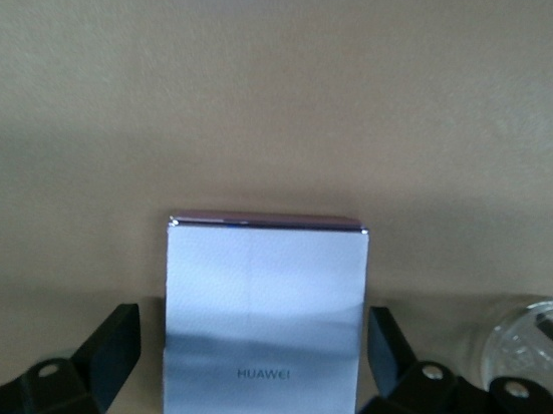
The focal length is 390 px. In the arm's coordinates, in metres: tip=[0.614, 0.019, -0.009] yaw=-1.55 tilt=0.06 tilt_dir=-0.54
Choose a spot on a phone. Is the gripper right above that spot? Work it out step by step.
Phone: at (266, 305)
Where the gripper would land: (257, 316)
Offset right in the picture ≈ 0.004 m
Offset up in the picture ≈ 0.011 m
Picture right, in the arm's axes = (cos(yaw), sin(yaw)) = (cos(-1.55), sin(-1.55)) = (0.021, -1.000)
Picture up, in the arm's axes = (-sin(yaw), cos(yaw)) = (1.000, 0.021)
Move = offset right * picture right + offset up * picture up = 0.004 * (0.021, -1.000) + 0.011 * (1.000, 0.021) = (0.011, -0.004) m
New position = tip + move = (0.614, 0.019) + (0.011, -0.004) = (0.625, 0.015) m
Distance to move = sqrt(0.011^2 + (-0.004)^2) = 0.012 m
Lined up (within 0.02 m)? 0.012 < 0.02, so yes
